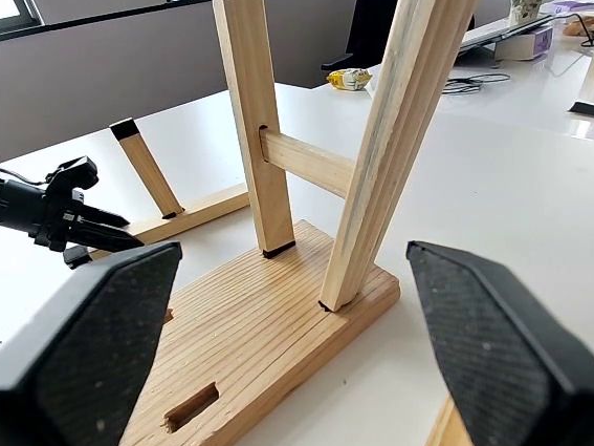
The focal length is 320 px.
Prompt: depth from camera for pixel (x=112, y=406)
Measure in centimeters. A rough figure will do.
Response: 7 cm

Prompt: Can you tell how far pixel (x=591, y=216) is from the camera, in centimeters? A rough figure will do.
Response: 31 cm

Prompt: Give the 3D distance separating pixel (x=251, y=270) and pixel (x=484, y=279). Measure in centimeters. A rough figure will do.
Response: 24 cm

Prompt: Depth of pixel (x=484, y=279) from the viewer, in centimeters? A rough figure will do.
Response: 6 cm

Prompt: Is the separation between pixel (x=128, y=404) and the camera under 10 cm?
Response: yes

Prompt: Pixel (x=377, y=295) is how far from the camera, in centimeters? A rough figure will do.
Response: 25 cm

